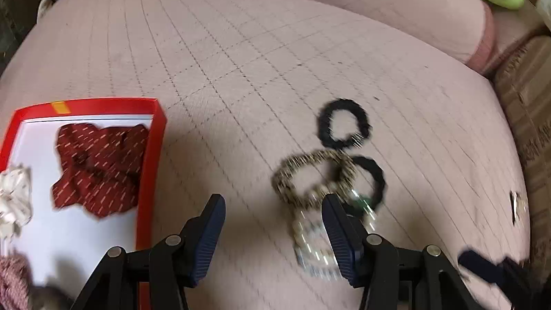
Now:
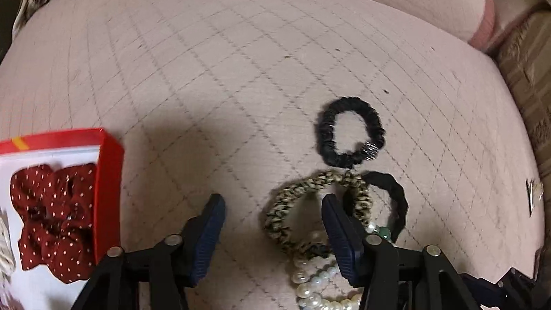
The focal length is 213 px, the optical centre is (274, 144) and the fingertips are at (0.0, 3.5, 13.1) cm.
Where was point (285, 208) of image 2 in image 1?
[290, 172]
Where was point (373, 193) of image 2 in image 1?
[358, 171]
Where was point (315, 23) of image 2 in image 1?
[324, 39]
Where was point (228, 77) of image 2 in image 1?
[253, 76]
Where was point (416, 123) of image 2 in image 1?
[400, 125]
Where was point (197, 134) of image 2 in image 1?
[228, 114]
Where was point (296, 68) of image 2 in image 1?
[306, 74]
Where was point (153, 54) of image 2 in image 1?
[192, 50]
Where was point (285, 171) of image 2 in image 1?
[292, 146]
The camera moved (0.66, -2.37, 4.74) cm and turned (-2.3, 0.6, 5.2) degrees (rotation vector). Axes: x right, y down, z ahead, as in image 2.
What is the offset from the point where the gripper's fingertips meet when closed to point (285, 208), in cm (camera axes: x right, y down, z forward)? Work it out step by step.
Match in image 1: (290, 172)
Lens distortion: small
Without the rotation = (290, 172) rotated by (2.3, -0.6, -5.2) degrees = (290, 162)
Parallax in y = 162 − 208 = -46 px
Pixels from centre = 162 − 144 = 18 px
Depth = (focal length × move down − pixels from centre × move ahead) ÷ parallax = (213 × (-2.37) − 18 × 4.74) ÷ (-46) = (-504.81 − 85.32) ÷ (-46) = -590.13 ÷ (-46) = 12.8 cm
Right of the camera ≈ 0.7 cm
Down from the camera ≈ 4.0 cm
Offset = (right, down, depth) − fingertips = (0.7, 4.0, 12.8) − (0.0, 3.5, 13.1) = (0.7, 0.5, -0.3) cm
Would closing now pinch that exact spot? yes
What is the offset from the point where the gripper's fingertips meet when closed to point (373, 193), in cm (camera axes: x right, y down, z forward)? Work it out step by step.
Match in image 1: (358, 171)
Lens distortion: too large to triangulate
Estimated depth ≈ 13.7 cm
Right of the camera ≈ 7.0 cm
Down from the camera ≈ 3.5 cm
Offset = (right, down, depth) − fingertips = (7.0, 3.5, 13.7) − (0.0, 3.5, 13.1) = (7.0, 0.0, 0.6) cm
Would closing now pinch that exact spot? no
